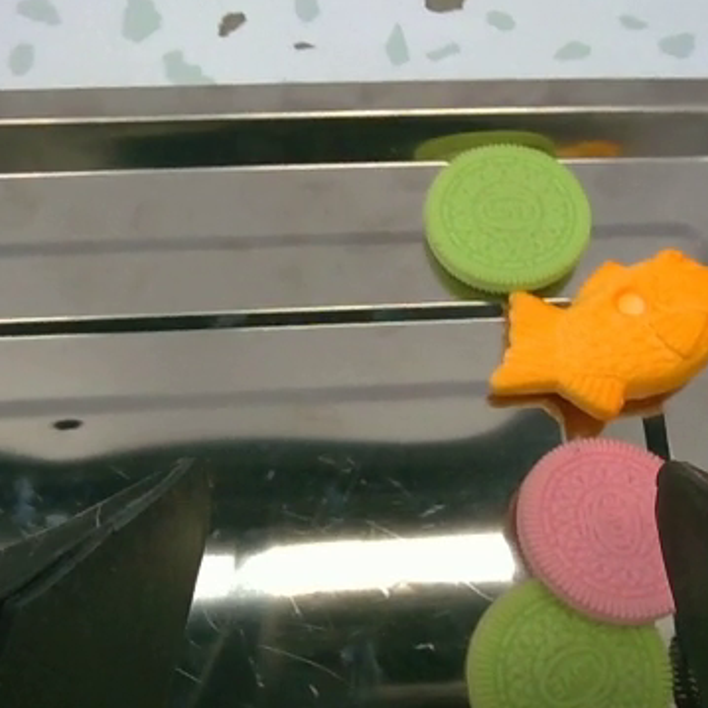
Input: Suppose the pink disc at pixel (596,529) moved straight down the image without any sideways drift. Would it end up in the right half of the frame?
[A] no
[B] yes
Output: [B] yes
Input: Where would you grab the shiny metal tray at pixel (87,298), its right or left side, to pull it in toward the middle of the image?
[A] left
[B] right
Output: [B] right
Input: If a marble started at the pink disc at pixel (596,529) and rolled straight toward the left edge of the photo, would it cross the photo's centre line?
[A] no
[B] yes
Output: [B] yes
